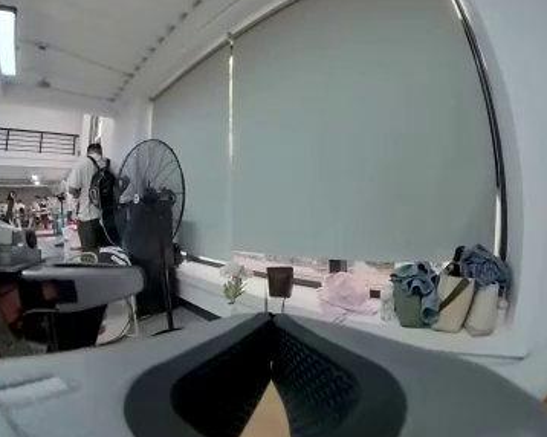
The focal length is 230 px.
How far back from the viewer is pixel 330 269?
1383mm

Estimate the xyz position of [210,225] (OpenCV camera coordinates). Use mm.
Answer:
(-572, 65, 2052)

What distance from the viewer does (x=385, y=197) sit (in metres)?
1.145

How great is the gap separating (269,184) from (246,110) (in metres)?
0.625

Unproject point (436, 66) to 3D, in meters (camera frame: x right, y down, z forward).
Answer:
(0.833, -0.763, 0.884)

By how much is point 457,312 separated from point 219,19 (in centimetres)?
252.2

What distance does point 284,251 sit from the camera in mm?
1573

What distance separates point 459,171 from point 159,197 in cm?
168.8

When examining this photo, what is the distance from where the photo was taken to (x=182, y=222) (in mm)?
2349

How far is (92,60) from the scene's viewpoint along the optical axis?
6.700 feet

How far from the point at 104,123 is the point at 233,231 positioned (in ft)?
13.456

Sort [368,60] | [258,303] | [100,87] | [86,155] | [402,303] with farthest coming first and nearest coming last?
[100,87], [86,155], [258,303], [368,60], [402,303]

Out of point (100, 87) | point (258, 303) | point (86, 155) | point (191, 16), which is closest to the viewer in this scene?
point (258, 303)

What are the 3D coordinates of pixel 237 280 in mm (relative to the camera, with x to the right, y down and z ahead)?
(-135, 233, 856)

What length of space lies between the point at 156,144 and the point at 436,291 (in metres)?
1.655

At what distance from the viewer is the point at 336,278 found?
125.6 centimetres

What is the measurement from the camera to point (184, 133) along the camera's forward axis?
2225 millimetres

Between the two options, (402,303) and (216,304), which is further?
(216,304)

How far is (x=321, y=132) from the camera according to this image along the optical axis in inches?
52.13

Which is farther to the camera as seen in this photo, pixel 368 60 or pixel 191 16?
pixel 191 16

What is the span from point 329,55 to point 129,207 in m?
1.608

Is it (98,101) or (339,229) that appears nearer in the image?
(339,229)

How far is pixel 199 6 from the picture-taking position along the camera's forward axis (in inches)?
62.77
